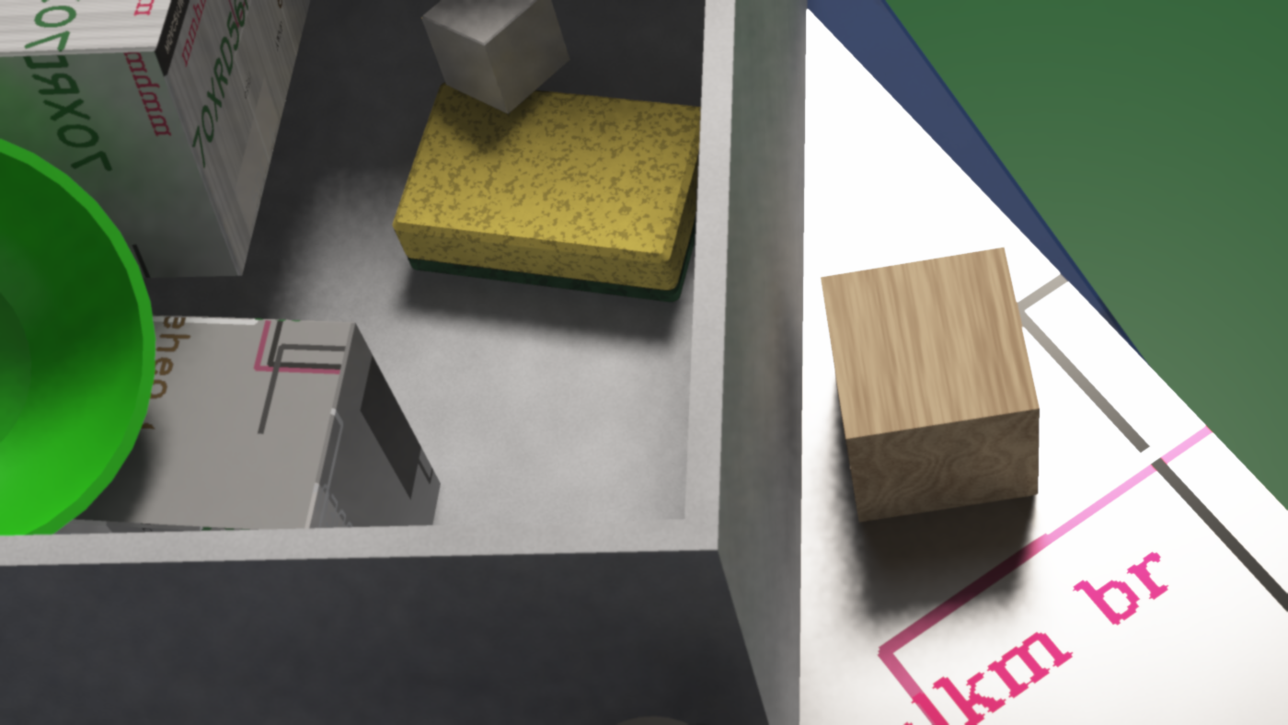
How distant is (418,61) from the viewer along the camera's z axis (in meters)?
0.69

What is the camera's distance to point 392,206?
661 millimetres

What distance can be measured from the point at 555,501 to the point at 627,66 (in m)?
0.15

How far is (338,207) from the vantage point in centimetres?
66.4

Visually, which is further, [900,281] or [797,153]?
[797,153]

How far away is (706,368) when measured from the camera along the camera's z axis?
1.380 feet

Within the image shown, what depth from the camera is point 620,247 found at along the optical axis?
0.61 metres

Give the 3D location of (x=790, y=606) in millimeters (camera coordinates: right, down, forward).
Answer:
(38, 63, 546)

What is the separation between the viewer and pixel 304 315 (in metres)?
0.65

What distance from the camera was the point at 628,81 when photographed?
2.201ft

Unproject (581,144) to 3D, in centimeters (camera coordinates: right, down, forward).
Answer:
(-1.8, -6.5, 63.0)

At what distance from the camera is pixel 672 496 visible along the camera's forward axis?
0.60 m

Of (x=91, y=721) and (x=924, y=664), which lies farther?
(x=924, y=664)

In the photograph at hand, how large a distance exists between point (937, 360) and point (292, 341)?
0.17 metres

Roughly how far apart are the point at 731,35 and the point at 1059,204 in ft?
3.92

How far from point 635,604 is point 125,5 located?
0.20m

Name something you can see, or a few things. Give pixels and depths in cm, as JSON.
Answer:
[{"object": "sponge", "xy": [556, 193], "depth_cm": 62.3}]
